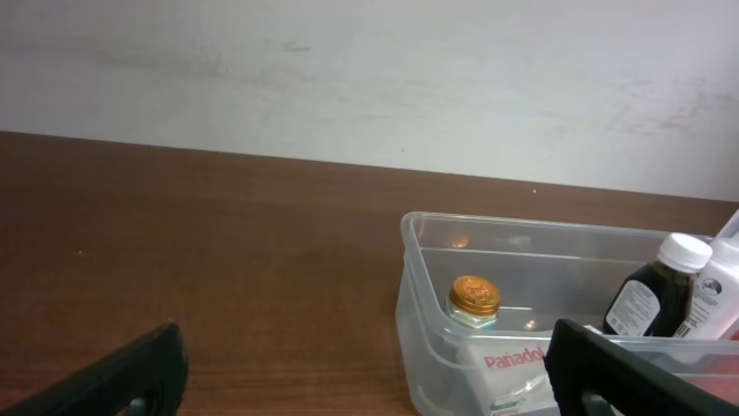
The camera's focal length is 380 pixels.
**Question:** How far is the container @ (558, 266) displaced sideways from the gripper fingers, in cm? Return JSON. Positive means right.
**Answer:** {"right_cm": 17.6}

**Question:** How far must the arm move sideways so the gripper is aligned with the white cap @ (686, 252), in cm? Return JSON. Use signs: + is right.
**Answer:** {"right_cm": 25.2}

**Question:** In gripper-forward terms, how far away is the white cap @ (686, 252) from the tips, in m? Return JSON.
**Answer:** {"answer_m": 0.180}

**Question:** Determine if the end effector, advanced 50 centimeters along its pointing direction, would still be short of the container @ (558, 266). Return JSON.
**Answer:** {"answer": false}

